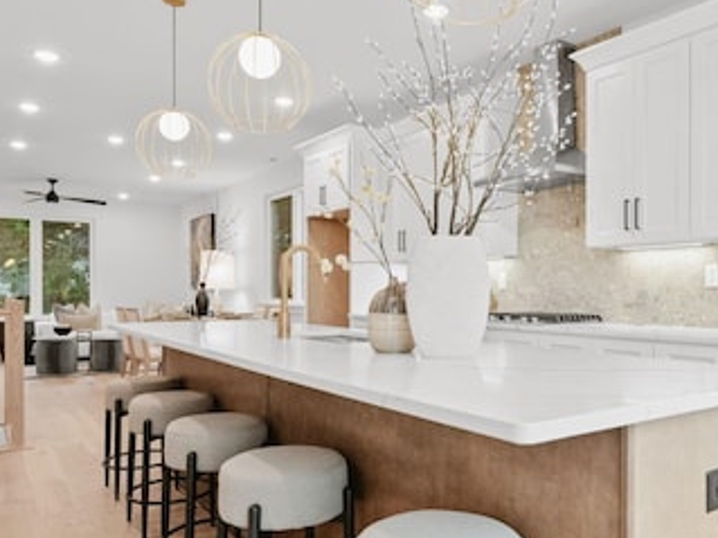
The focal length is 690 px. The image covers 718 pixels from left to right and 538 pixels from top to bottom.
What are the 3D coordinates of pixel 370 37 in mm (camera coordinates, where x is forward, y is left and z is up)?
(4697, -102, 1530)

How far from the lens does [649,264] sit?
12.9ft

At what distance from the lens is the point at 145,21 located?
4.63 meters

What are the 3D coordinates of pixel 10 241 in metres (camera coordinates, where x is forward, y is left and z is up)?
(12.29, 5.61, 0.41)

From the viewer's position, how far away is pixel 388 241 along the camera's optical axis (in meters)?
5.90

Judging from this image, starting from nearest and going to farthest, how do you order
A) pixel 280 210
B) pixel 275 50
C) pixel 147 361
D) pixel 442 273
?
pixel 442 273, pixel 275 50, pixel 147 361, pixel 280 210

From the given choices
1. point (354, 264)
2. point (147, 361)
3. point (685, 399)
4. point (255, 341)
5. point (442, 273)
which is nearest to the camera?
point (685, 399)

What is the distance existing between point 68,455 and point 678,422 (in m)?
4.40

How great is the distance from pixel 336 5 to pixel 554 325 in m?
2.28

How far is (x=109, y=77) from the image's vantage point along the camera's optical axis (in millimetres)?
5877

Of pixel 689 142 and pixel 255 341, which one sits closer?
pixel 255 341

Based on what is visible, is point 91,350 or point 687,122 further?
point 91,350

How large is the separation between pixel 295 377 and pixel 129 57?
436 cm

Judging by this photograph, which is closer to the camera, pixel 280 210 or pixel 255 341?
pixel 255 341

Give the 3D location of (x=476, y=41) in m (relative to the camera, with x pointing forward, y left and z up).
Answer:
(4.65, -0.81, 1.52)

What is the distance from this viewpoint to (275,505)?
1.85 m

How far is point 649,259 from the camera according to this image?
12.9ft

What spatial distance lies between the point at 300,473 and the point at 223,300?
9.41 meters

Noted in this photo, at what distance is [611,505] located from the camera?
1235mm

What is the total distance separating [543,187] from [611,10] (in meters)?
1.21

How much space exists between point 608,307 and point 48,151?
23.7 ft

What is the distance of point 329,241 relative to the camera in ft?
24.2

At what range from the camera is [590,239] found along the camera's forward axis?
13.0 ft
